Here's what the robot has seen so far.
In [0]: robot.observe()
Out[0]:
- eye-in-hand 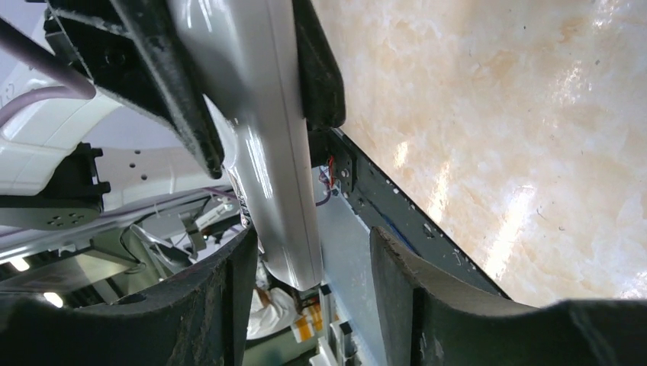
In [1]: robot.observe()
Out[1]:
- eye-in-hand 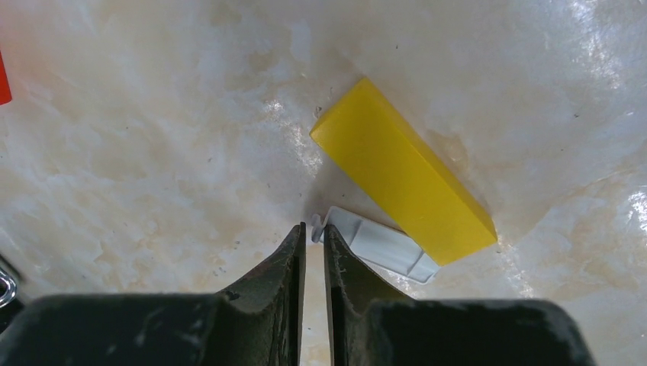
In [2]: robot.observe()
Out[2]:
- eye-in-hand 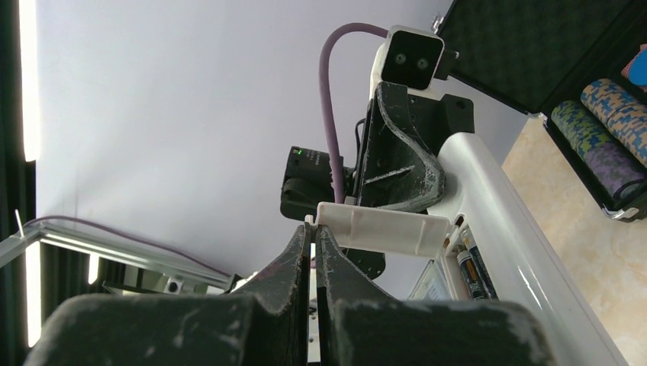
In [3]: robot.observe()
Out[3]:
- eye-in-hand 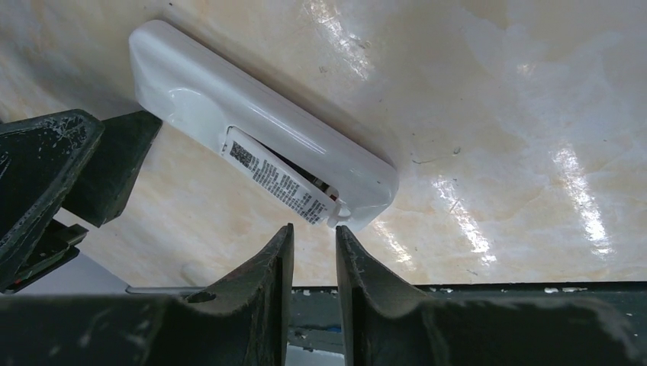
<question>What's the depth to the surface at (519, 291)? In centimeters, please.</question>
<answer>About 17.7 centimeters.</answer>
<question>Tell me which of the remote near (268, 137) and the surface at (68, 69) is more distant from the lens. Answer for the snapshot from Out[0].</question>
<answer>The surface at (68, 69).</answer>
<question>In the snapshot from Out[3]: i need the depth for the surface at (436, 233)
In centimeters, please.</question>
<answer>About 17.2 centimeters.</answer>
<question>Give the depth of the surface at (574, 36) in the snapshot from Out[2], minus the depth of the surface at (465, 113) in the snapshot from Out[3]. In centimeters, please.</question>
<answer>33.5 centimeters.</answer>
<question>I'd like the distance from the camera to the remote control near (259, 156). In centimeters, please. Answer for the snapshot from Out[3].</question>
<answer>About 14.2 centimeters.</answer>
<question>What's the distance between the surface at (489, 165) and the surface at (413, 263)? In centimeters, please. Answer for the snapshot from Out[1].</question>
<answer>About 5.8 centimeters.</answer>
